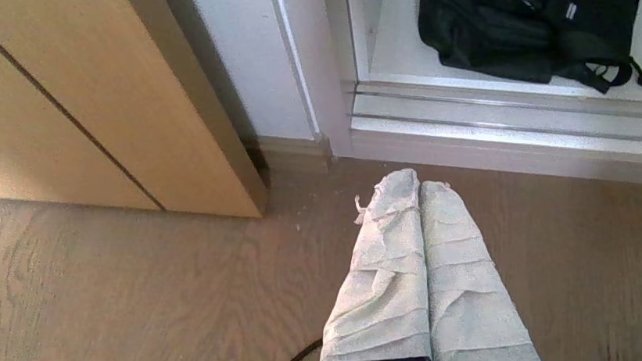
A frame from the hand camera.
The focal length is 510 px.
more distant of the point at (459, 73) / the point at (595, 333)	the point at (459, 73)
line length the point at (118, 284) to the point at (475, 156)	0.578m
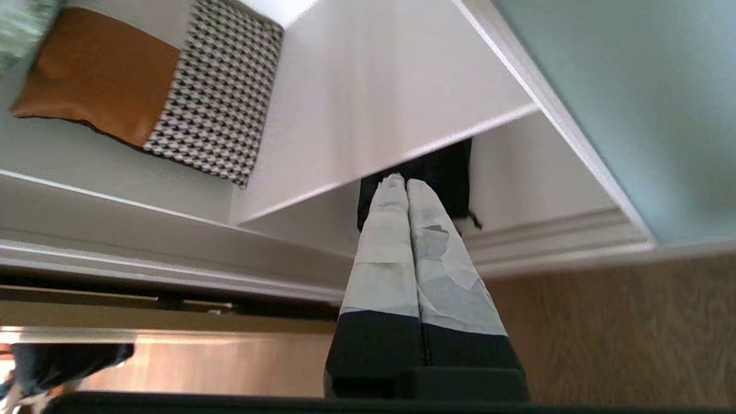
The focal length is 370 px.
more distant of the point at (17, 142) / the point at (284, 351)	the point at (284, 351)
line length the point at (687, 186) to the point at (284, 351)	1.352m
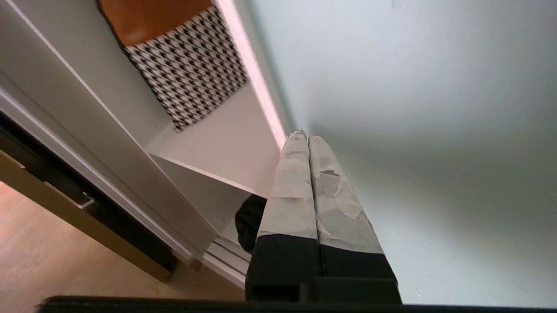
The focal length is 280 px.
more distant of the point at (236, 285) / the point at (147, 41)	the point at (236, 285)
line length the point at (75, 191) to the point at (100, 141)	0.241m
